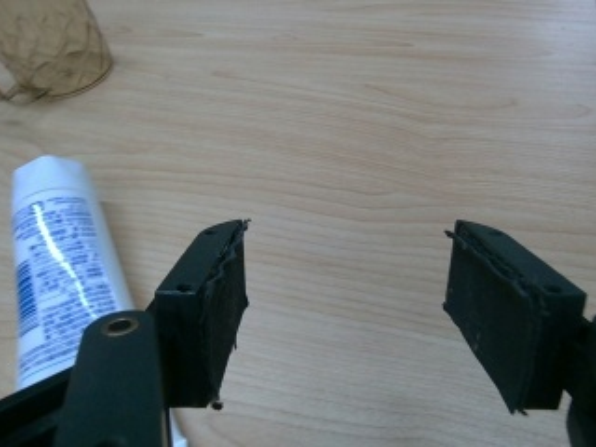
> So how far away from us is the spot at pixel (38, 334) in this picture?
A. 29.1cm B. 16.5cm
B. 16.5cm
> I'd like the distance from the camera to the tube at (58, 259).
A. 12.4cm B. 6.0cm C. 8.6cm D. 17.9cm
D. 17.9cm
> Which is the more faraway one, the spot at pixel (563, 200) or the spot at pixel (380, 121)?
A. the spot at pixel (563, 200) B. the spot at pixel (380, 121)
B. the spot at pixel (380, 121)
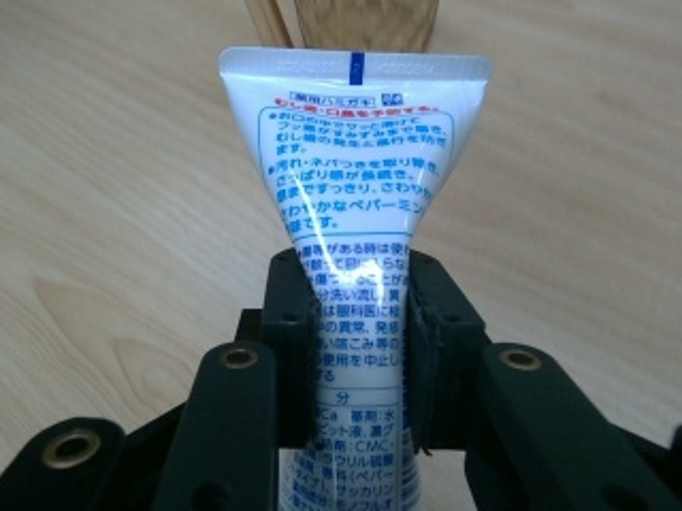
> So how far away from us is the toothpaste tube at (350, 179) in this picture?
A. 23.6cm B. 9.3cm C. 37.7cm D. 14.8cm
B. 9.3cm
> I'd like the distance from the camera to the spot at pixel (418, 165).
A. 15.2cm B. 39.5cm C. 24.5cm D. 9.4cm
D. 9.4cm
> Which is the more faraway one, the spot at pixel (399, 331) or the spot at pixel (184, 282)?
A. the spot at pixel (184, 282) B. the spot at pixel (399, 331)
A. the spot at pixel (184, 282)
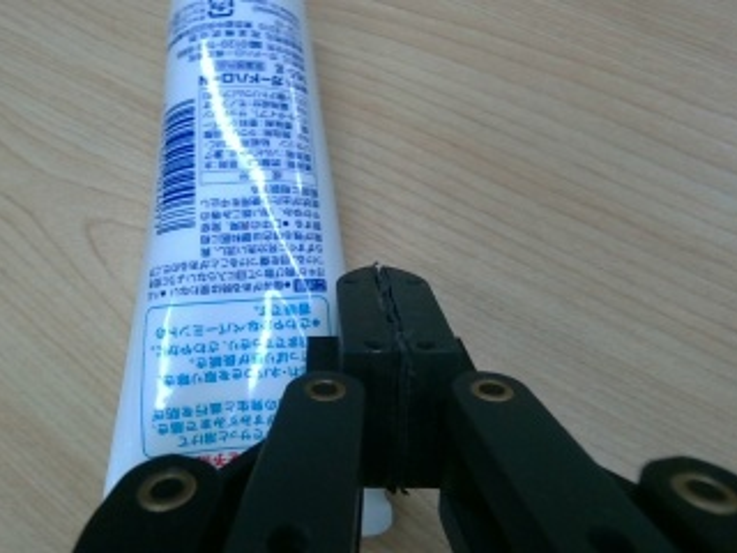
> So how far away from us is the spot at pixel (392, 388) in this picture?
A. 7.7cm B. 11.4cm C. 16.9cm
A. 7.7cm
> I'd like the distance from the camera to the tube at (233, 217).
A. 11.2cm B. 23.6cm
A. 11.2cm
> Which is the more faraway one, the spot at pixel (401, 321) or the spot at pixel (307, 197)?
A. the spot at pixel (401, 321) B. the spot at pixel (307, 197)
B. the spot at pixel (307, 197)
